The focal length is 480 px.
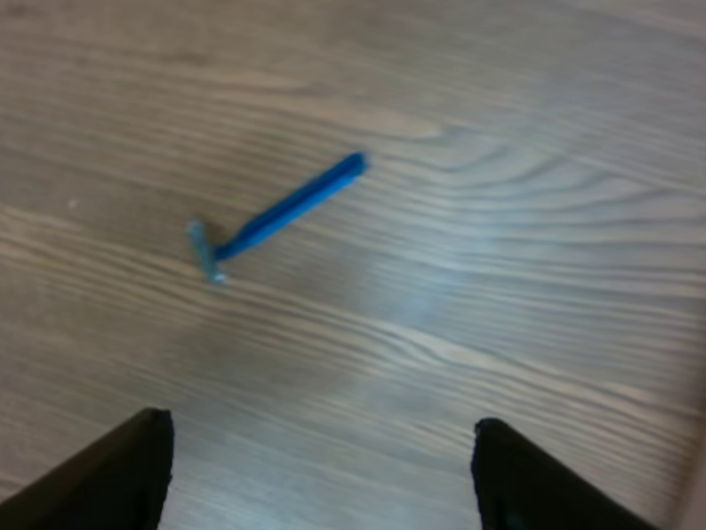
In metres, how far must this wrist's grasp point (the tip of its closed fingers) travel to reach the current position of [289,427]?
0.211

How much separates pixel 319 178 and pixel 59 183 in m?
0.161

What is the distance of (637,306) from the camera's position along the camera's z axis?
0.297m

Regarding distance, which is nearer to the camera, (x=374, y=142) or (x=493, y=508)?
(x=493, y=508)

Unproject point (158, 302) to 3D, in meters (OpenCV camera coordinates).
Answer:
(-0.120, 0.023, 0.287)

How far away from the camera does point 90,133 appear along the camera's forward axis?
28.2 cm

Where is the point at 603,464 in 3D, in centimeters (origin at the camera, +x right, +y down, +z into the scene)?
(15.3, 12.2, 30.1)

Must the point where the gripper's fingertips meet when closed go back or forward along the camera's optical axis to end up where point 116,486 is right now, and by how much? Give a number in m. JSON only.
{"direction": "back", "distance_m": 0.025}

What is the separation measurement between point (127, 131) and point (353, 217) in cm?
14.8

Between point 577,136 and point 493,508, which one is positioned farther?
point 577,136

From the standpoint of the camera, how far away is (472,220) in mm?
291

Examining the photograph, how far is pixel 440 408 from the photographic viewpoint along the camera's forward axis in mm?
296

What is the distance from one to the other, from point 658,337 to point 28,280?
388 millimetres

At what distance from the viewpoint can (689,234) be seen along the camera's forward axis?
0.296 meters

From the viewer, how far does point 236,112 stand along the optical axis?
11.18 inches

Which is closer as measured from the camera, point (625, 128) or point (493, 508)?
point (493, 508)

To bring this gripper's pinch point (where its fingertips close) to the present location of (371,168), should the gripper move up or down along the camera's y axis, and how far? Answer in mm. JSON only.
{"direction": "up", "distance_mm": 92}

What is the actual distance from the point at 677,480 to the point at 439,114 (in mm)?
266

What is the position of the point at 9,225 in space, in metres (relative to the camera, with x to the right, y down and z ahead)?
(-0.214, -0.024, 0.282)

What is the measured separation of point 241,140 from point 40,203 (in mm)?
132

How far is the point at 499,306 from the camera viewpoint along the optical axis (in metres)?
0.294

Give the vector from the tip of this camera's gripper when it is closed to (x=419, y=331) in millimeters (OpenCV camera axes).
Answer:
(47, 7, 198)

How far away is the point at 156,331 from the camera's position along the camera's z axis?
288mm

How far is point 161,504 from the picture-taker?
8.9cm

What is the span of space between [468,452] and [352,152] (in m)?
0.196
